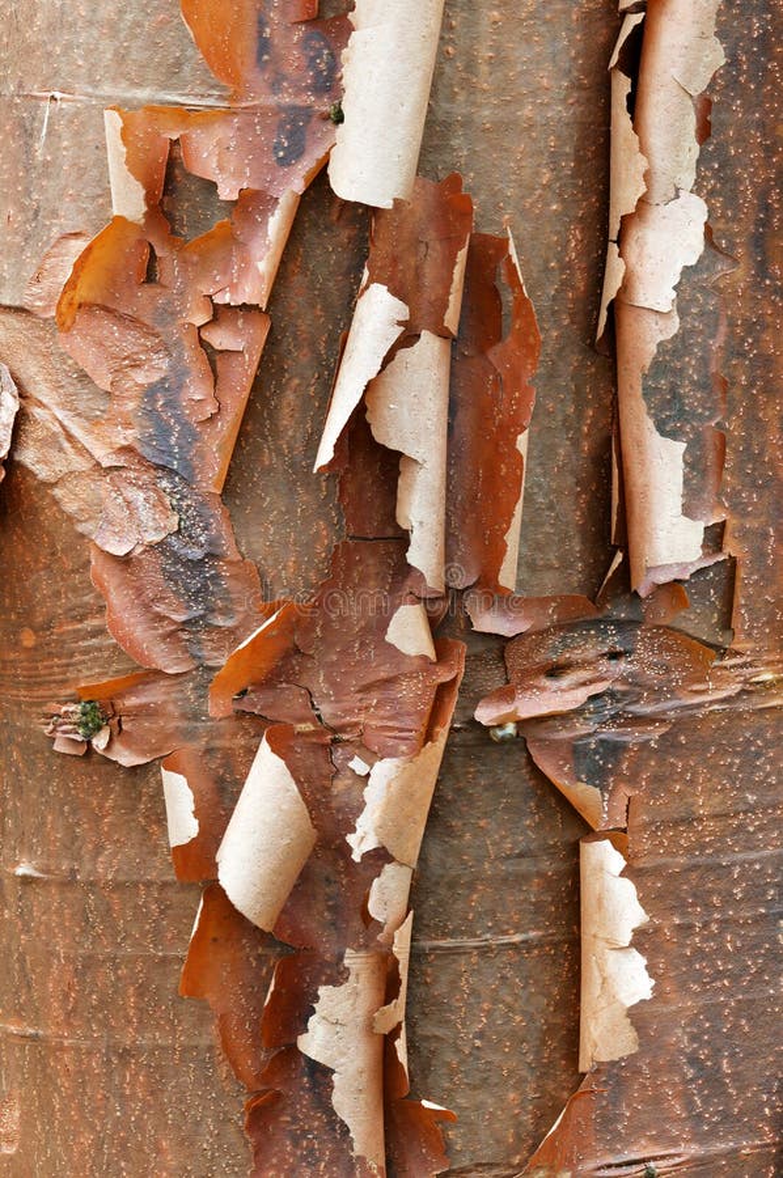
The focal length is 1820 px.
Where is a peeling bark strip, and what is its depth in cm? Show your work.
Pixel: (489, 419)
Edges: (481, 589), (499, 238)
Span in the image = √((499 − 481)² + (589 − 238)²) = 351 px
Actual span ≈ 6.2 cm
Depth = focal length × actual span / span in the image = 1820 × 6.2 / 351 = 32.1 cm
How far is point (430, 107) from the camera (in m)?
0.319
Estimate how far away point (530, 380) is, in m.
0.320
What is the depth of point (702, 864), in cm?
33.4
